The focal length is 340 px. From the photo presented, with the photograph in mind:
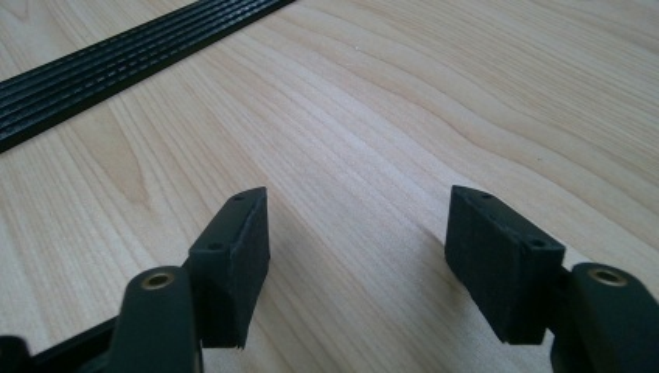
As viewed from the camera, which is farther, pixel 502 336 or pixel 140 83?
pixel 140 83

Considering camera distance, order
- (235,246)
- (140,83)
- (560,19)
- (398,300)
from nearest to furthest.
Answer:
(235,246)
(398,300)
(140,83)
(560,19)

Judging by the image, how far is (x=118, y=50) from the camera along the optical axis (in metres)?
0.154

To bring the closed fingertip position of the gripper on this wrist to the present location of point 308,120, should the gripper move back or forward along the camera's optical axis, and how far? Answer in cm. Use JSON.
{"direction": "forward", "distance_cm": 2.3}

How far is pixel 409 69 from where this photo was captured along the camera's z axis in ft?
0.497

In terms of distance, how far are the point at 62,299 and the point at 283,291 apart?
0.066m

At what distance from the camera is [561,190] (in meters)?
0.118

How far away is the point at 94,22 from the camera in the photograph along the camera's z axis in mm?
171

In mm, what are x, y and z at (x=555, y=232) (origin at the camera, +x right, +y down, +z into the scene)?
(74, 15, 110)

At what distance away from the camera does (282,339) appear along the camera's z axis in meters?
0.094

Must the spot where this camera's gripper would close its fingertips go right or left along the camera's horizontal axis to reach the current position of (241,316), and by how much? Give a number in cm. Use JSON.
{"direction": "left", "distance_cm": 2.6}

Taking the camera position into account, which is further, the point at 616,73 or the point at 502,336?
the point at 616,73

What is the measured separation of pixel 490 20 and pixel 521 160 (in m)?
0.087

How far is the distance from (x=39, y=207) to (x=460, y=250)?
5.39 inches

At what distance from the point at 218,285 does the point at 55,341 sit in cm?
6.8

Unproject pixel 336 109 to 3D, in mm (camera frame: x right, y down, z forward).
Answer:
(3, -31, 139)

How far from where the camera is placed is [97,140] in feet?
0.429

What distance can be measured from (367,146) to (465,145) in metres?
0.037

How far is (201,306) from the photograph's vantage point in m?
0.064

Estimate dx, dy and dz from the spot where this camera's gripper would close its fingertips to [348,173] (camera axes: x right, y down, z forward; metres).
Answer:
(-0.002, -0.011, 0.010)

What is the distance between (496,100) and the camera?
14.1 centimetres

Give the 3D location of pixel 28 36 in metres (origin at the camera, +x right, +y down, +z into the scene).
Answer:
(-0.147, -0.073, 0.165)

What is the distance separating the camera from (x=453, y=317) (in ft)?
0.317

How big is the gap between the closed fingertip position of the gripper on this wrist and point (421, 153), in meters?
0.035

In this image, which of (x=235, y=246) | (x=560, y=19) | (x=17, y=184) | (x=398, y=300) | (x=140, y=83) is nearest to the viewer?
(x=235, y=246)

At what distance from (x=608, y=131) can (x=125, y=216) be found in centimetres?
18.3
